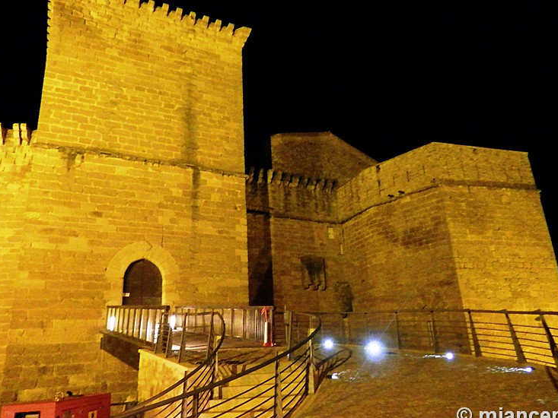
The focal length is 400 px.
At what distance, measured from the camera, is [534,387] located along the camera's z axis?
536 cm

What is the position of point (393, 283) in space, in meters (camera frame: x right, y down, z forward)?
(3.89, 2.52, 13.52)

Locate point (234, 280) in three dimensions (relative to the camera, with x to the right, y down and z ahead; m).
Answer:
(-1.17, 1.89, 10.63)

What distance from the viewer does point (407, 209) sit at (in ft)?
44.2

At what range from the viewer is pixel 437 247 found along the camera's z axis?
1217 centimetres

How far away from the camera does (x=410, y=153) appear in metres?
13.8

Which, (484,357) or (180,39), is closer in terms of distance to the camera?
(484,357)

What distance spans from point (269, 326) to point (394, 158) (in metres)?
9.49

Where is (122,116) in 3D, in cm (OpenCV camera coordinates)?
(-418, -247, 1062)

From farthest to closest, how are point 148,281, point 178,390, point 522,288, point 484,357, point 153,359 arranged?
point 522,288, point 148,281, point 484,357, point 153,359, point 178,390

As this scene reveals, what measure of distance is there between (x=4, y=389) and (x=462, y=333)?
10429 millimetres

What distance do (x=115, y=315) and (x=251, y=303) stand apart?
239 inches

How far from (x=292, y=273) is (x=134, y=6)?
1023cm

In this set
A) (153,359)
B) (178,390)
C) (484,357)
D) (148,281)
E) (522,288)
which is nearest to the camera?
(178,390)

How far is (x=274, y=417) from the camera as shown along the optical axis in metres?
4.38

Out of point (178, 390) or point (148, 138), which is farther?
point (148, 138)

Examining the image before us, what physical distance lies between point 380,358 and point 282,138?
43.4 ft

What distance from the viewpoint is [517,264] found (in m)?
12.1

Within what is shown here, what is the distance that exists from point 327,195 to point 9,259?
1144cm

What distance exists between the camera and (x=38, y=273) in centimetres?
862

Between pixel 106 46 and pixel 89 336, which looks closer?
pixel 89 336

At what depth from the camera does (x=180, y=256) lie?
1018 centimetres

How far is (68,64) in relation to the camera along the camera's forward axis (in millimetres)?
10349
